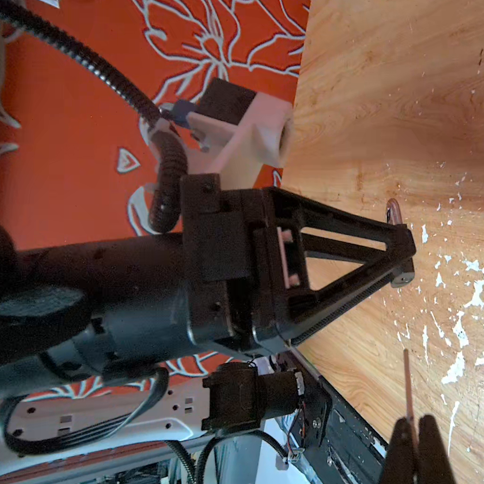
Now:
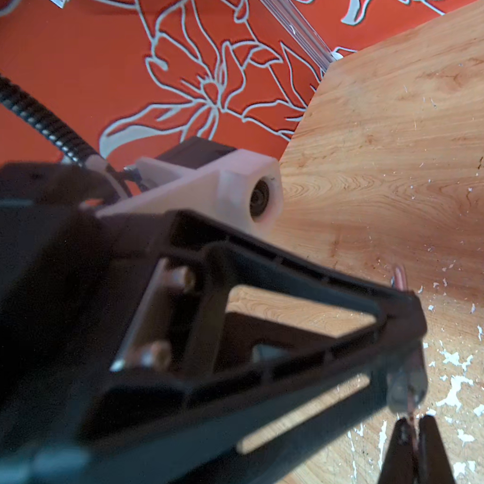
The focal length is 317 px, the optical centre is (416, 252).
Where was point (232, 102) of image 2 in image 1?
[234, 53]
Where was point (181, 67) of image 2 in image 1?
[178, 31]
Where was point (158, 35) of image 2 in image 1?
[146, 3]
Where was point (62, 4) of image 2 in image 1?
[57, 3]
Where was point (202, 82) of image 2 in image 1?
[201, 40]
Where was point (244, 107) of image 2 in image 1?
[246, 54]
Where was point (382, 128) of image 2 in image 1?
[379, 39]
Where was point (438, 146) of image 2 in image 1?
[437, 48]
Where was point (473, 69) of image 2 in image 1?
out of view
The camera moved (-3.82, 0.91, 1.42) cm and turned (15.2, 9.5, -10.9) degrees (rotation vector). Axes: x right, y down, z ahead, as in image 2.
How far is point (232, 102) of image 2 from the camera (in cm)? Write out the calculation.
Same point in image 1: (234, 53)
Lens distortion: small, but non-square pixels can throw off triangulation
Estimated depth ≈ 66.7 cm
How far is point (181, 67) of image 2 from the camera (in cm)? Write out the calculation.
Same point in image 1: (178, 31)
Lens distortion: small, but non-square pixels can throw off triangulation
Estimated depth ≈ 59.7 cm
